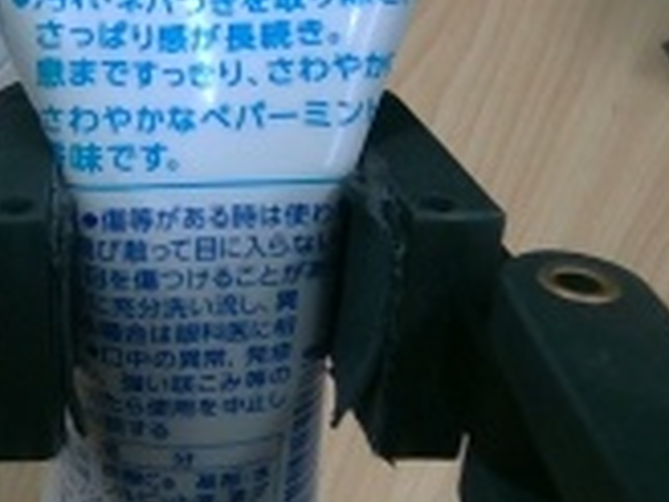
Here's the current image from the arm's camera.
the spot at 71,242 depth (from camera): 9 centimetres.
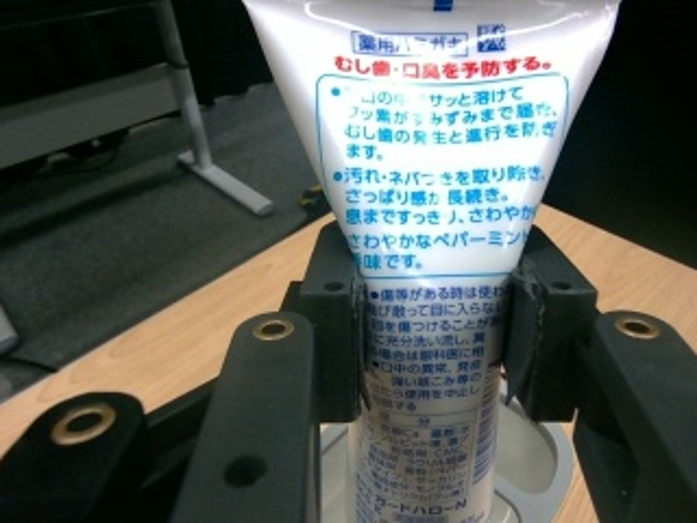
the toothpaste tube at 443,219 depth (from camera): 9 centimetres.
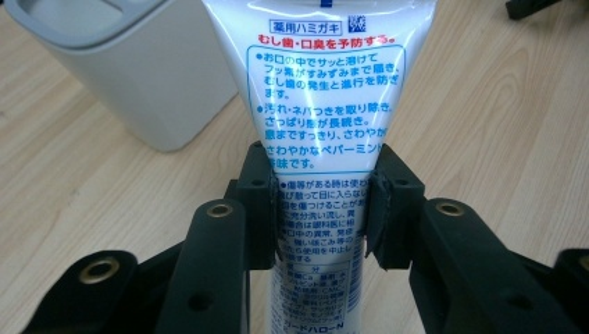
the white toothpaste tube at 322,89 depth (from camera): 8 centimetres.
